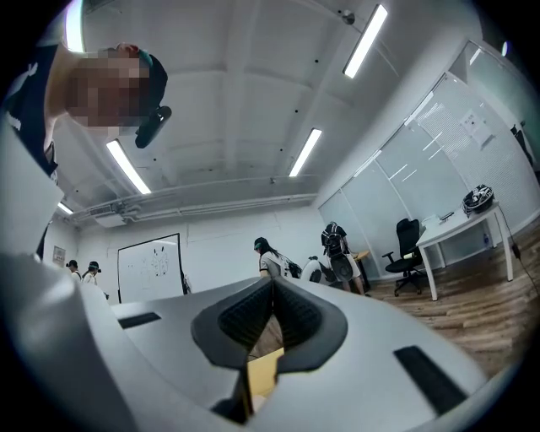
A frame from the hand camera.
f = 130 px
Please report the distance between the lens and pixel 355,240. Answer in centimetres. about 292.4 centimetres
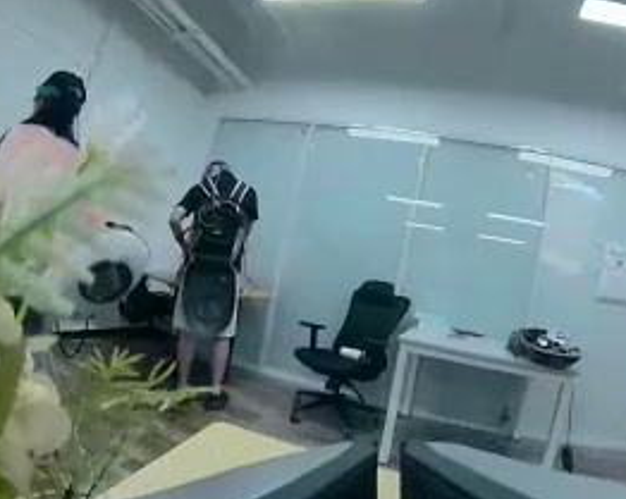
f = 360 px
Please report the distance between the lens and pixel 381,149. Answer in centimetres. about 330.7 centimetres
